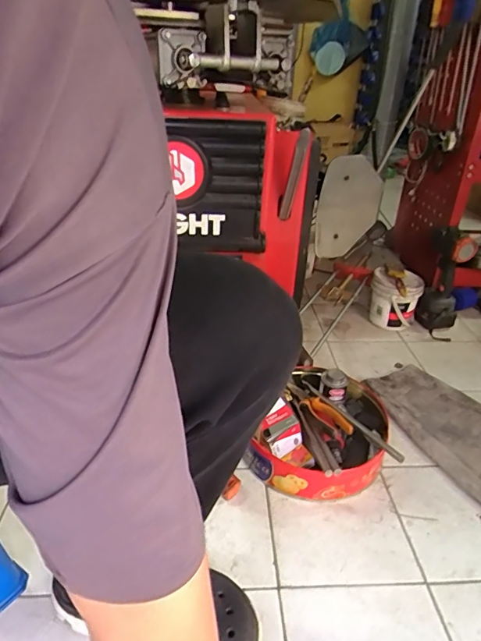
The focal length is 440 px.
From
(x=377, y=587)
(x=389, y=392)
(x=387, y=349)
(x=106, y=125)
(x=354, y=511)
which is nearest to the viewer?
(x=106, y=125)

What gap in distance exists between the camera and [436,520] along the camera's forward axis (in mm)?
684

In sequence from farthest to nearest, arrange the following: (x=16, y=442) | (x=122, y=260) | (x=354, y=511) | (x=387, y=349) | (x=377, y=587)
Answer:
(x=387, y=349)
(x=354, y=511)
(x=377, y=587)
(x=16, y=442)
(x=122, y=260)

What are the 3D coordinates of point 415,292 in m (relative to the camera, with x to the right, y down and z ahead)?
(0.434, -0.071, 1.102)

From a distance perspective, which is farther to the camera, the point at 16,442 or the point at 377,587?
the point at 377,587

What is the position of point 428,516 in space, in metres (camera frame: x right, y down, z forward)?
(0.291, 0.304, 0.687)

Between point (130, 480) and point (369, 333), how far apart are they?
999 mm

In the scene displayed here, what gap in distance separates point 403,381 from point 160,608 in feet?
2.71

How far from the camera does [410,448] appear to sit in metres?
0.80

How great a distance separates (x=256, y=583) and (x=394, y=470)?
317mm

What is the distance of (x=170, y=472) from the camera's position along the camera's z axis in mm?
243

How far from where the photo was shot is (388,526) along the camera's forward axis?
670mm

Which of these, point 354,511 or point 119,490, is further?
point 354,511

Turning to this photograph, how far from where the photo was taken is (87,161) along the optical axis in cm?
15.4

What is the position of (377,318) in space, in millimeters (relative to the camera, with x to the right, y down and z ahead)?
(362, -5, 1169)

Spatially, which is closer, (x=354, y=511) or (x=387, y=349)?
(x=354, y=511)

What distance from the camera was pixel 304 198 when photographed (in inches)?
37.11

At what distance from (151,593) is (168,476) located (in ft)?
0.22

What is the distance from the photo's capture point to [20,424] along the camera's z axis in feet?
0.66

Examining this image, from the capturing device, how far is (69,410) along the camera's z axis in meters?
0.20

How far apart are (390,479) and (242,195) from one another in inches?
22.08

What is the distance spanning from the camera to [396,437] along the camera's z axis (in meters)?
0.83

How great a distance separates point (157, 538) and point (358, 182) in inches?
35.66
